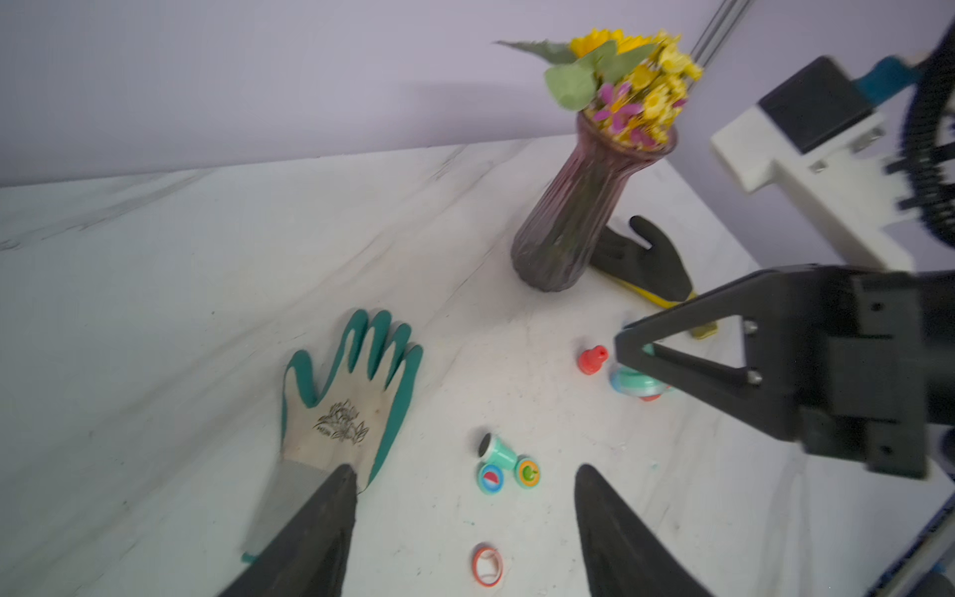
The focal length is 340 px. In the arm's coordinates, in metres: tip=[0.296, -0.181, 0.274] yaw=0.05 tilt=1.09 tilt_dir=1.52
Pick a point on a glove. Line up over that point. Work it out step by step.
Glove: at (352, 408)
Spot straight below the gripper: (415, 526)
Offset right in the picture ≈ -0.071 m
Offset up in the picture ≈ 0.091 m
Picture right, in the arm's axes = (cos(yaw), sin(yaw)) = (cos(0.05), sin(0.05)) = (0.999, 0.050)
Picture up, in the arm's axes = (-sin(yaw), cos(yaw)) = (-0.050, 0.999)
Move = offset right × picture right + offset up × picture up = -0.071 × (0.999, 0.050) + 0.091 × (-0.050, 0.999) = (-0.075, 0.087) m
New position = tip + move = (0.296, -0.181) + (-0.075, 0.087) = (0.221, -0.094) m
Length of the move = √((-0.075)² + 0.087²) = 0.115 m
Lined up before the move (within 0.02 m)? 0.115 ≥ 0.02, so no
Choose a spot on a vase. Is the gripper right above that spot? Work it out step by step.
Vase: at (569, 227)
Spot straight below the gripper: (415, 526)
Offset right in the picture ≈ 0.141 m
Offset up in the picture ≈ 0.263 m
Picture right, in the arm's axes = (cos(yaw), sin(yaw)) = (cos(0.05), sin(0.05)) = (0.999, 0.050)
Picture up, in the arm's axes = (-sin(yaw), cos(yaw)) = (-0.050, 0.999)
Move = offset right × picture right + offset up × picture up = 0.141 × (0.999, 0.050) + 0.263 × (-0.050, 0.999) = (0.128, 0.270) m
New position = tip + move = (0.296, -0.181) + (0.128, 0.270) = (0.424, 0.089) m
Length of the move = √(0.128² + 0.270²) = 0.299 m
Lined up (within 0.02 m)? 0.299 ≥ 0.02, so no
